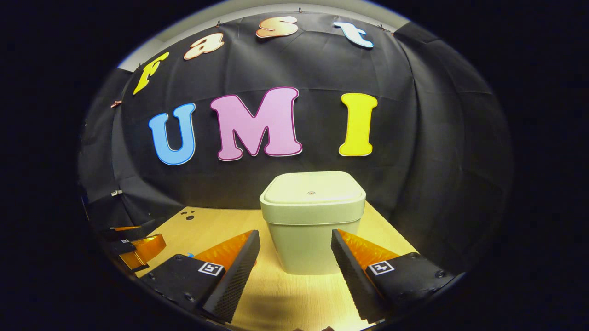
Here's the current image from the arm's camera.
In this photo, of the spot at pixel [224, 102] and the spot at pixel [251, 209], the one closer to the camera is the spot at pixel [224, 102].
For the spot at pixel [359, 239] versus the spot at pixel [203, 160], closer to the camera is the spot at pixel [359, 239].
As far as I can tell, the spot at pixel [347, 141] is 22 inches from the camera.
From the viewpoint of this photo, the spot at pixel [182, 115] is 18 inches away.
Seen from the camera, the spot at pixel [287, 178] lies at a depth of 14 inches.
The direct distance between the spot at pixel [251, 209] and the spot at pixel [287, 178] works out to 19 inches.
